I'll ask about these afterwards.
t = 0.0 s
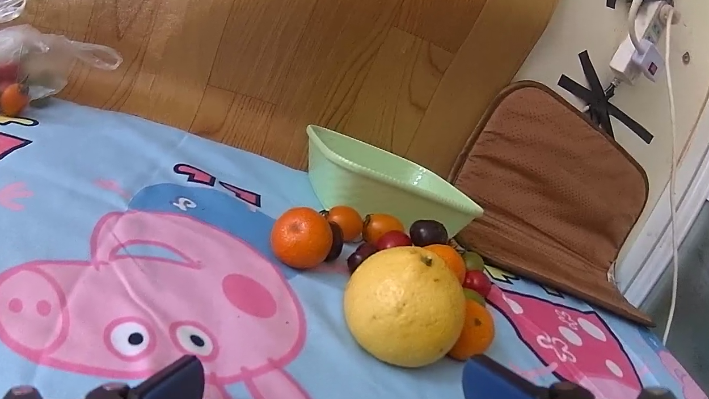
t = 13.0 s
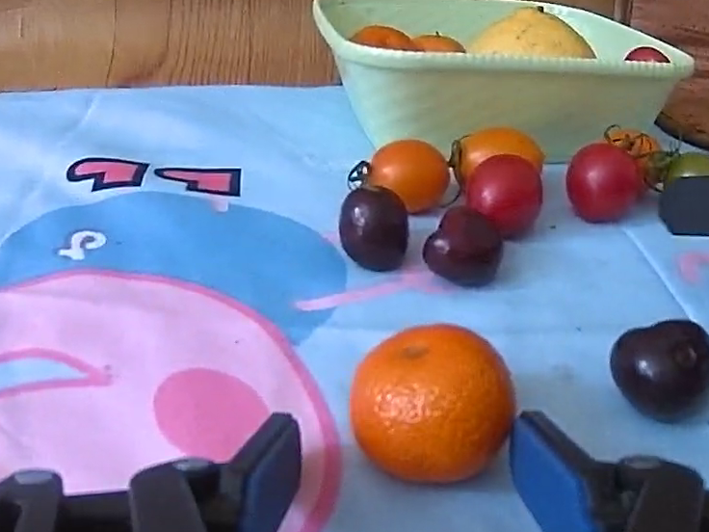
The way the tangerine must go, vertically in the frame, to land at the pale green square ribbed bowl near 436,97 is up.
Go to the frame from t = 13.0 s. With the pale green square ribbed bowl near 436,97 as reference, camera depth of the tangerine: closer.
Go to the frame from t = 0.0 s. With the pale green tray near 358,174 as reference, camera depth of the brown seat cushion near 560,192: farther.
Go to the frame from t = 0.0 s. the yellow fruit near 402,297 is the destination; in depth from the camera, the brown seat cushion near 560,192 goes closer
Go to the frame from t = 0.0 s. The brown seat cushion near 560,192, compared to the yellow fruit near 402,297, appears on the right side in the image.
